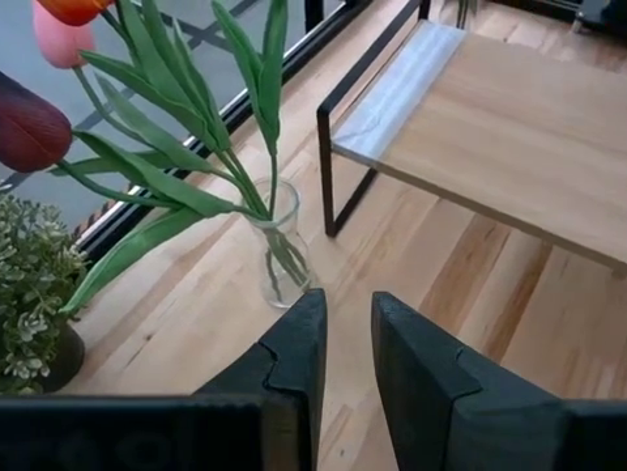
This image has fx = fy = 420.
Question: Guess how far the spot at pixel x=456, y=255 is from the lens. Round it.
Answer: approx. 45 centimeters

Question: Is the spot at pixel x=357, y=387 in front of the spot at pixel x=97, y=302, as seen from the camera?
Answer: yes

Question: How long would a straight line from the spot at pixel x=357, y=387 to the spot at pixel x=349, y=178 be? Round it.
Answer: approx. 25 centimeters

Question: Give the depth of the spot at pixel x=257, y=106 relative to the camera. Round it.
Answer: approx. 29 centimeters

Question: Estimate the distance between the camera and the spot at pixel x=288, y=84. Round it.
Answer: approx. 62 centimeters

